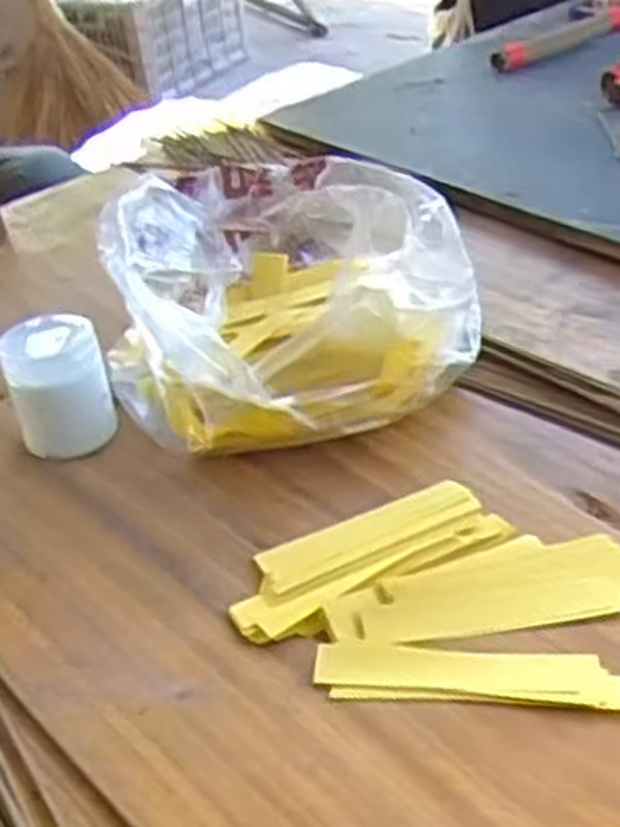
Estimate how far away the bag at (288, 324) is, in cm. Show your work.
Endpoints: (105, 270), (475, 272)
Actual size ≈ 22.9 cm
Size in pixels = √((475 − 105)² + (272 − 270)²) = 370 px
Focal length ≈ 1040 px
Distance from the camera = focal length × actual size ÷ size in pixels = 1040 × 22.9 ÷ 370 = 64.4 cm
